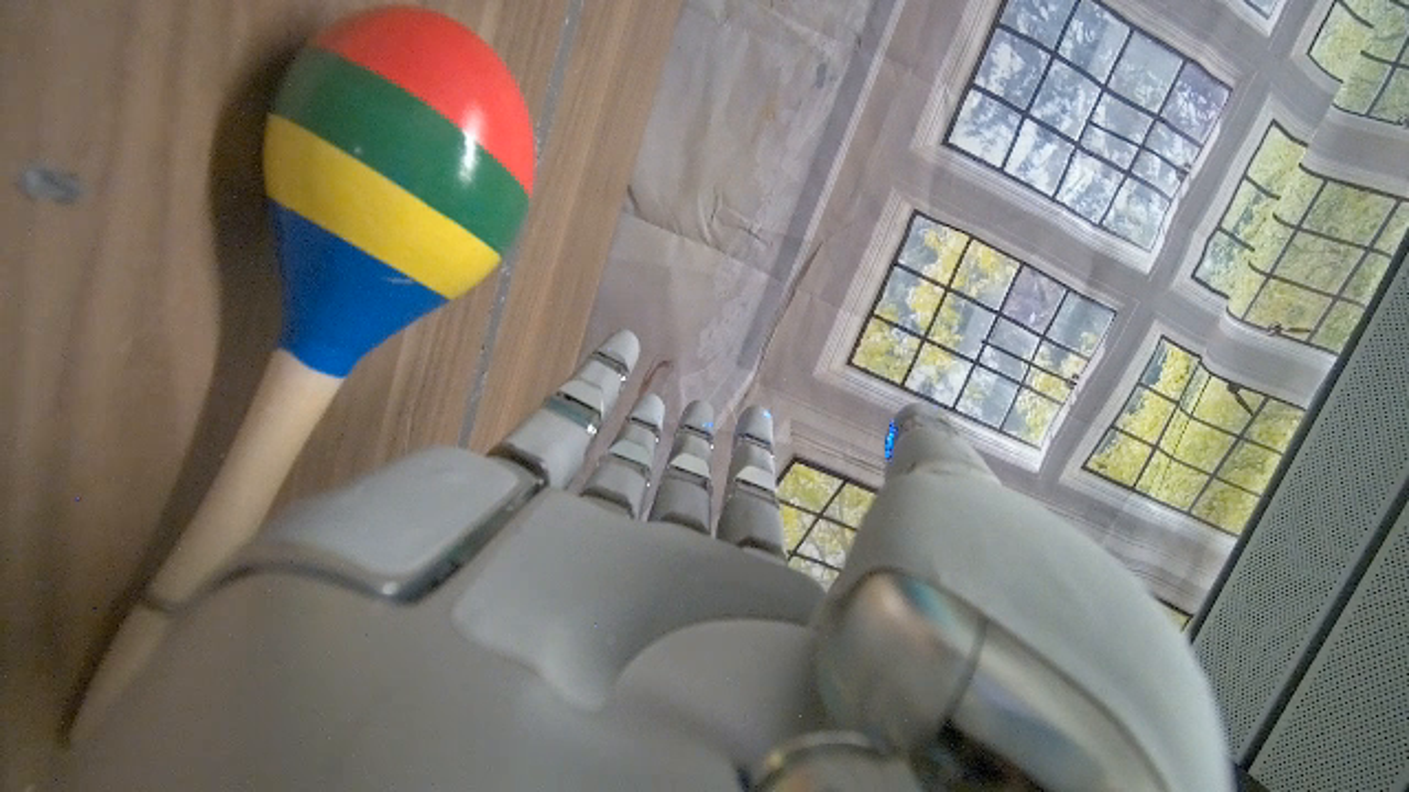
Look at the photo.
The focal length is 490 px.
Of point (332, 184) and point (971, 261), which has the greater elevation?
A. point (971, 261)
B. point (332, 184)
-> A
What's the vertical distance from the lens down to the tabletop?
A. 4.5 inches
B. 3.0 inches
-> A
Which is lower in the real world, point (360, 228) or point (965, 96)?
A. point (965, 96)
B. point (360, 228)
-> B
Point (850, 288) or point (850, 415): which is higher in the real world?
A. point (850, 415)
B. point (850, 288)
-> A
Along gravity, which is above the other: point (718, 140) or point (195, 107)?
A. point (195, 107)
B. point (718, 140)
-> B
